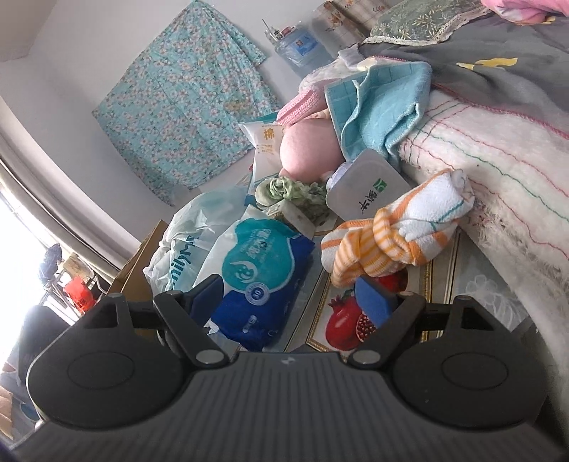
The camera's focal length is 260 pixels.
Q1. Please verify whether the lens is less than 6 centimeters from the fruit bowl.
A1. I don't see the fruit bowl anywhere in the frame.

Q2. Find the real distance, not the image one, between point <365, 324> and point <306, 108>. A rough figure will do.
A2. ~26 centimeters

Q3. What's the distance to point <308, 36> from the camera position? A rough figure will do.
A3. 138 centimeters, roughly.

Q4. What's the distance to the knotted towel from the camera position? A rough figure will do.
A4. Around 16 centimeters.

